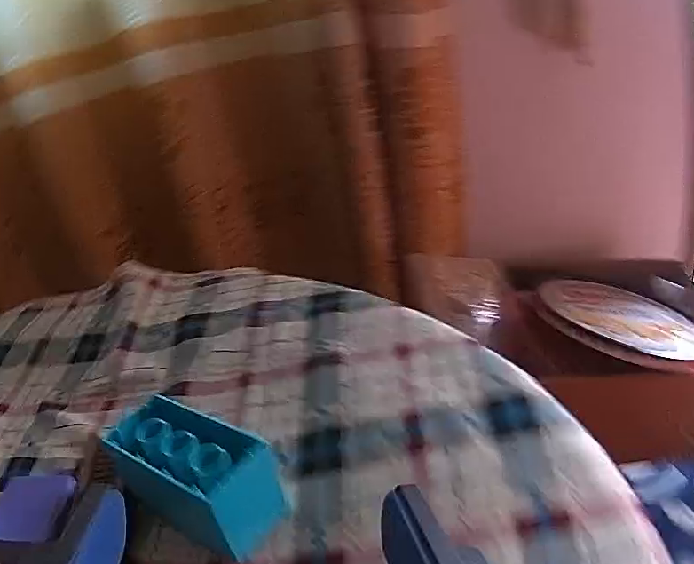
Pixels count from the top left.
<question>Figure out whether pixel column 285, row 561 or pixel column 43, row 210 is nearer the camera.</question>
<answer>Pixel column 285, row 561.</answer>
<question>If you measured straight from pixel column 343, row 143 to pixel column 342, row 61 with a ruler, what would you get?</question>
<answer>Approximately 8.9 cm.</answer>
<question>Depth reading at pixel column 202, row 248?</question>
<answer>Approximately 60.5 cm.</answer>
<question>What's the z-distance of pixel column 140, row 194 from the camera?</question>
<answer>Approximately 60.8 cm.</answer>
